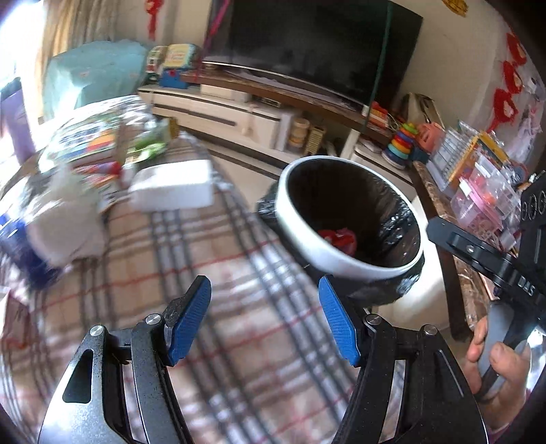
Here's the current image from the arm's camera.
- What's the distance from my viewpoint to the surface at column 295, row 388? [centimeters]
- Roughly 11.8cm.
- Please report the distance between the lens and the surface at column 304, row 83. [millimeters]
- Roughly 972mm.
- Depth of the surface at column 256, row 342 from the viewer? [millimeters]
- Roughly 138mm.
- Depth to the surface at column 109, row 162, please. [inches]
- Roughly 8.1in.
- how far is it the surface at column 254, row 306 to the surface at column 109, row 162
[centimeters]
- Roughly 24.0cm.
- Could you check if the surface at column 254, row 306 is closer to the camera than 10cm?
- No.
